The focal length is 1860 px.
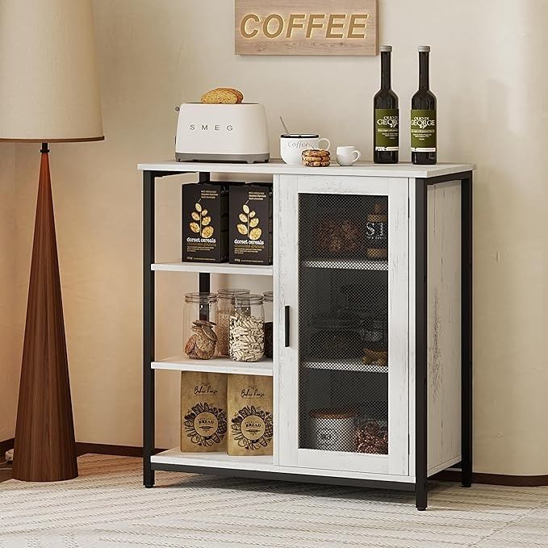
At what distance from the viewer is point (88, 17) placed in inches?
233

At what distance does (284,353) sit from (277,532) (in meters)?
0.63

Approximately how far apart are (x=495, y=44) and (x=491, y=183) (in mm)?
430

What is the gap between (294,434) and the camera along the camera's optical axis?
18.2ft

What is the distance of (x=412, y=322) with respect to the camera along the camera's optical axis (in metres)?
5.30

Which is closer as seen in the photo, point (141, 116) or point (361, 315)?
point (361, 315)

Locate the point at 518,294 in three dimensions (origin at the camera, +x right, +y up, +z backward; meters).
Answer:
(0.76, -0.07, -5.81)

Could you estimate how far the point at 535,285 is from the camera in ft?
19.0

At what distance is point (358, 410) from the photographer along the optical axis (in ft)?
17.8

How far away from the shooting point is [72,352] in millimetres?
6633

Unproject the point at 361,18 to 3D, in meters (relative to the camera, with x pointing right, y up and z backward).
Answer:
(0.28, 0.81, -5.91)

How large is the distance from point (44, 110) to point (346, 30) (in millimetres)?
999

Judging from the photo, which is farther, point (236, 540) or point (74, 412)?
point (74, 412)

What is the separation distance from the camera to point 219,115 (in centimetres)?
567

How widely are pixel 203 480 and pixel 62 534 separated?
96 centimetres

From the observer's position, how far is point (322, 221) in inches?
213

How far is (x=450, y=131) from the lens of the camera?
5840 mm

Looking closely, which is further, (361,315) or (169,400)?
(169,400)

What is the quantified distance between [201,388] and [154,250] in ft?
1.52

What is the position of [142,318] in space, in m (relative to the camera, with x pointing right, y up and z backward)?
(-0.46, -0.16, -6.49)

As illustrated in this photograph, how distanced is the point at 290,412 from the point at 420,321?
1.74 feet
